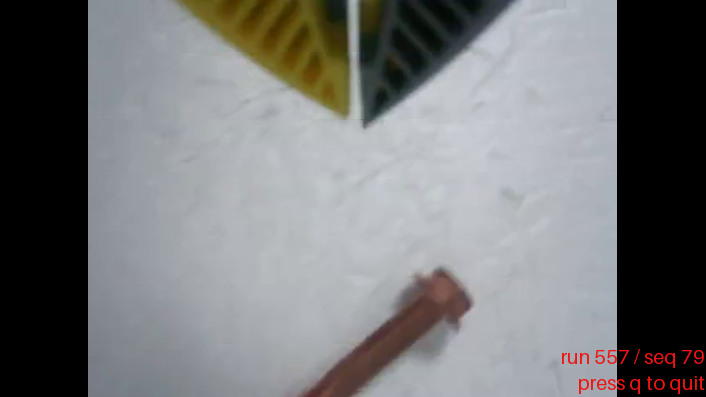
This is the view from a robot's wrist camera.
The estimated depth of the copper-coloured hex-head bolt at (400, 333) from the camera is 212 mm.
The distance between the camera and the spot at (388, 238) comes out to 226 mm.
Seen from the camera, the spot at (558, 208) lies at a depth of 211 mm.
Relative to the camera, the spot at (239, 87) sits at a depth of 237 mm.
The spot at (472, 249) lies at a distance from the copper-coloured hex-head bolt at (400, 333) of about 63 mm.
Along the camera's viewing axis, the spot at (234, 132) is 239 mm out.
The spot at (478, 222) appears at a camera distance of 218 mm.
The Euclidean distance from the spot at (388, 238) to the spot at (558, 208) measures 96 mm.
